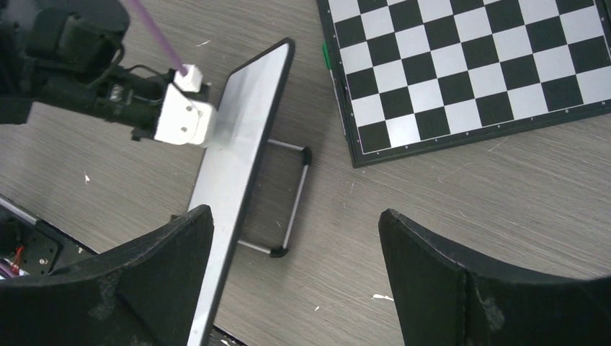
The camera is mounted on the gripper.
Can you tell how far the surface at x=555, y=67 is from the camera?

roughly 35.4 centimeters

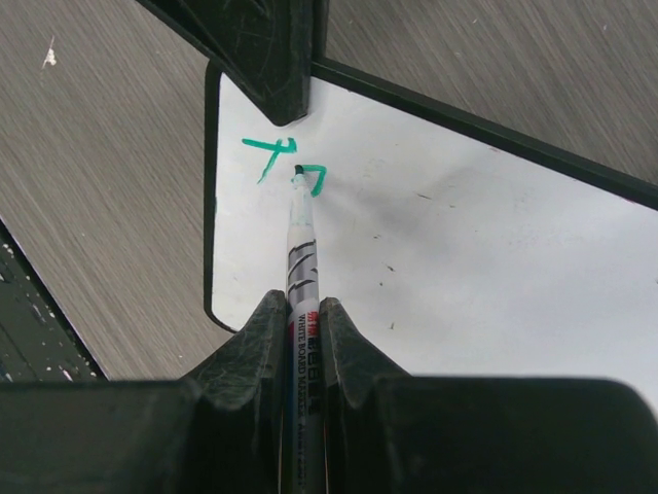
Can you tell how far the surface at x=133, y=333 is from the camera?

roughly 32.6 centimeters

